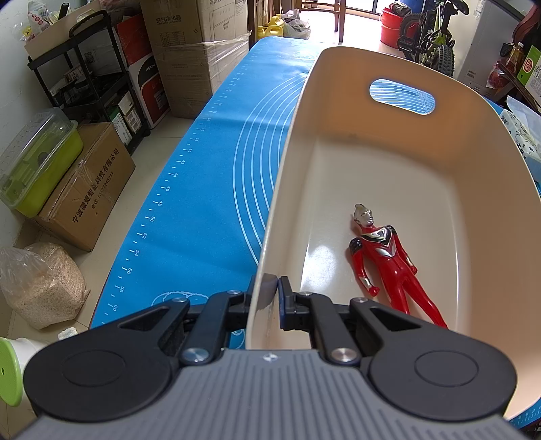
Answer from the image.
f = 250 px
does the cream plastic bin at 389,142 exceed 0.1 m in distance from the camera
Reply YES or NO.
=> YES
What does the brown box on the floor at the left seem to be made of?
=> Cardboard.
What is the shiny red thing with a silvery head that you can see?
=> A toy action figure.
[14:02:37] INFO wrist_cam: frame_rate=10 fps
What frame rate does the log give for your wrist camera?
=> The log gives a frame rate of 10 fps.
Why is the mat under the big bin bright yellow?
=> It isn't yellow; it's blue.
